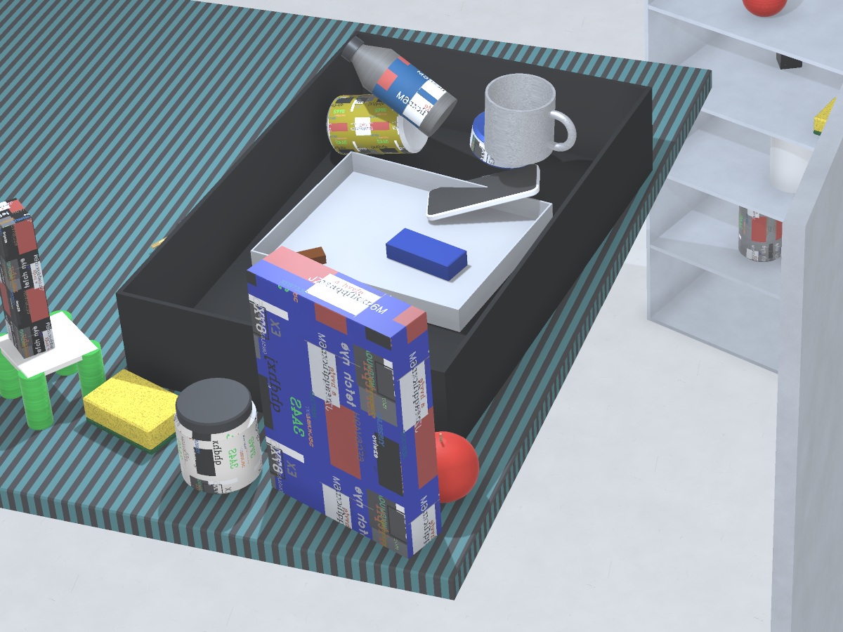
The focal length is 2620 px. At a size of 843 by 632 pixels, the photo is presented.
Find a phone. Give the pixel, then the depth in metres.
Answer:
[484,196], 3.148 metres

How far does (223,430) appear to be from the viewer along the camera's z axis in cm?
273.6

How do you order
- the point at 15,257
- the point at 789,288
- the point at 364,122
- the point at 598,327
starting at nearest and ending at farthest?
1. the point at 789,288
2. the point at 15,257
3. the point at 364,122
4. the point at 598,327

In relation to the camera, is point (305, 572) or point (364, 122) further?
point (305, 572)

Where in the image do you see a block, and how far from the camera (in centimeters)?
(426,254), 307.1 centimeters

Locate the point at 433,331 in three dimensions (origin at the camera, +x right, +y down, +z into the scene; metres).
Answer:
(0.014, 0.018, 2.993)

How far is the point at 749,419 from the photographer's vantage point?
413.9 centimetres

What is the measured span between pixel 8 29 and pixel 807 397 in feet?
5.231

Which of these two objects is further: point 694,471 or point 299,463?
point 694,471

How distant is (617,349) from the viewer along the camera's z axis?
430.4cm

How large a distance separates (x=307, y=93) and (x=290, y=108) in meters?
0.044

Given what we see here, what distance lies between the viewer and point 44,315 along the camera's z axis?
9.396 feet

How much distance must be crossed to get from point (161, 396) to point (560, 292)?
18.97 inches

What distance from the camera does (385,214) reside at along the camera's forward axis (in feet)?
10.444

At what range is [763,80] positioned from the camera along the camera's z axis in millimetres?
4089

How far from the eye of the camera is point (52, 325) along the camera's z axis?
9.607 ft

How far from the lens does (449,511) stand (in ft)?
9.005

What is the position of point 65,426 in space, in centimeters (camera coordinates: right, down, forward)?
(-39.3, 12.2, 289.7)

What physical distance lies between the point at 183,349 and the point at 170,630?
1.030m
